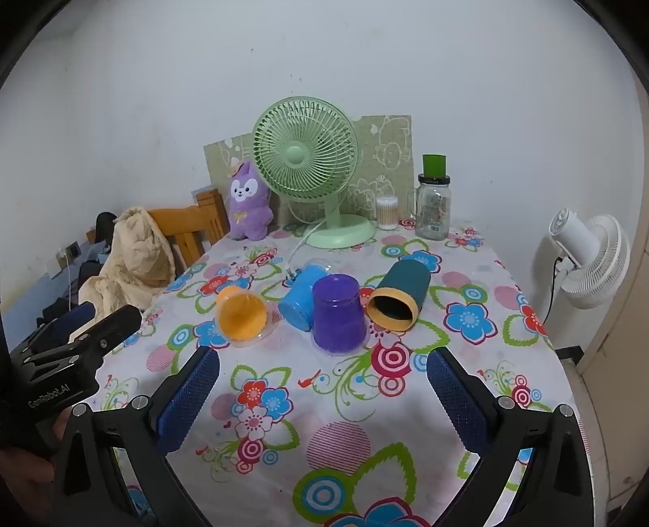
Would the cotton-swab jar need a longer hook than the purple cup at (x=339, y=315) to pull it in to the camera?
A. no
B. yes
B
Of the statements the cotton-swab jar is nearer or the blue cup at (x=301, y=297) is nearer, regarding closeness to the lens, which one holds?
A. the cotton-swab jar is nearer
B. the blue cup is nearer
B
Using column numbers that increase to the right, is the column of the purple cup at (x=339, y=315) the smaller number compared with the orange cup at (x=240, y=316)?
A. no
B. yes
A
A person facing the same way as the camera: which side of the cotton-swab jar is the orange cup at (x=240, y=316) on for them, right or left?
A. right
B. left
B
